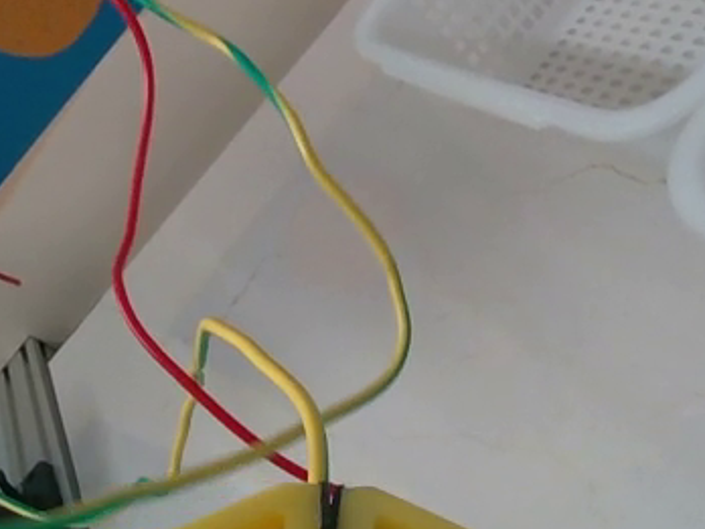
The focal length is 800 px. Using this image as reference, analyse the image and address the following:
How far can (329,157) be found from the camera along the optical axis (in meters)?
0.644

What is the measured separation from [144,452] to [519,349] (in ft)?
1.028

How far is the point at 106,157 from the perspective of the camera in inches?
31.74

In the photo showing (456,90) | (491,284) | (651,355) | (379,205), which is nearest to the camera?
(651,355)

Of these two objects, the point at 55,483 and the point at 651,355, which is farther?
the point at 55,483

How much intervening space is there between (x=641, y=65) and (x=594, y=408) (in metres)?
0.207

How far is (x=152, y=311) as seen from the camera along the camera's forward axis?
0.704m

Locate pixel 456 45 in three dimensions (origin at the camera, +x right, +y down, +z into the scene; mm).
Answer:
(67, -141, 511)

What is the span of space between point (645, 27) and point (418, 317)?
8.60 inches

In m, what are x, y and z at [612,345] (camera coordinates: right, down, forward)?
(0.123, 0.038, 0.384)

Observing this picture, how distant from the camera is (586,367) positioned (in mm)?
387

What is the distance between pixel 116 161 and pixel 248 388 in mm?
367

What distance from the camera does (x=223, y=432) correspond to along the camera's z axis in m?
0.545

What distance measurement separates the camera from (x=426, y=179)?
21.51 inches

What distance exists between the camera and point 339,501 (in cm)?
8.5

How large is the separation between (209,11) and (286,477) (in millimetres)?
511

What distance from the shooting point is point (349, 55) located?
71.2 cm

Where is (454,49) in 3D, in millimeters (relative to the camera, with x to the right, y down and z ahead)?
(65, -138, 510)

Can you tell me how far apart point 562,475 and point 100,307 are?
1.774 feet

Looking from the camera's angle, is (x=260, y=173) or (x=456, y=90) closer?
(x=456, y=90)

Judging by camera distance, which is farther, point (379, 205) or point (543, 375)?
point (379, 205)

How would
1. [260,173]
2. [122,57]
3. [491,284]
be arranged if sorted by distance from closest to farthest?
[491,284] < [260,173] < [122,57]

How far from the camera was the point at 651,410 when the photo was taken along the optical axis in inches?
13.96
